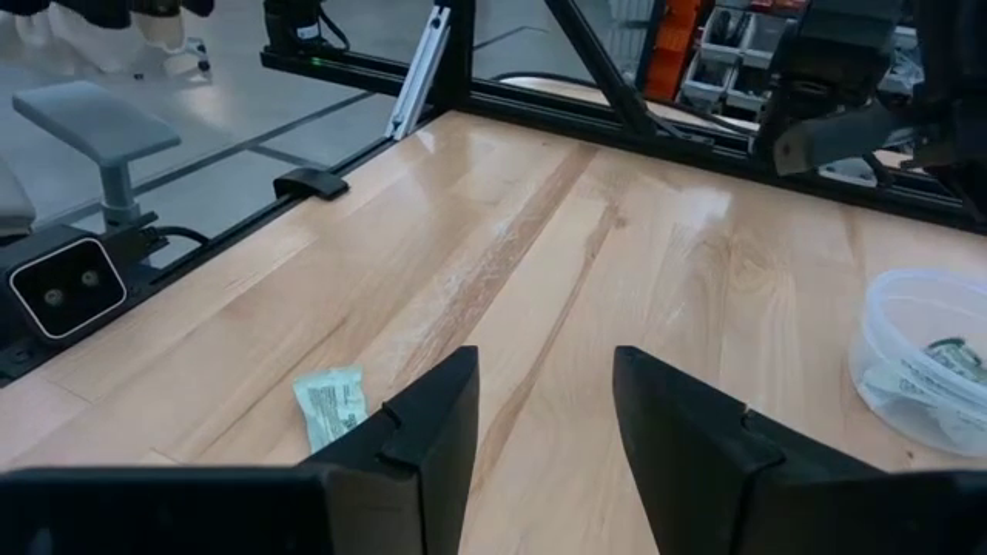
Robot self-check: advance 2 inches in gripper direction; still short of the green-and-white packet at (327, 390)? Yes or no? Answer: yes
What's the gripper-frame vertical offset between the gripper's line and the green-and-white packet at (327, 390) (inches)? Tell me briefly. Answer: Roughly 3.2 inches down.
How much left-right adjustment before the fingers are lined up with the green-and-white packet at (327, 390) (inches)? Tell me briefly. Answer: Maybe 3.7 inches left.
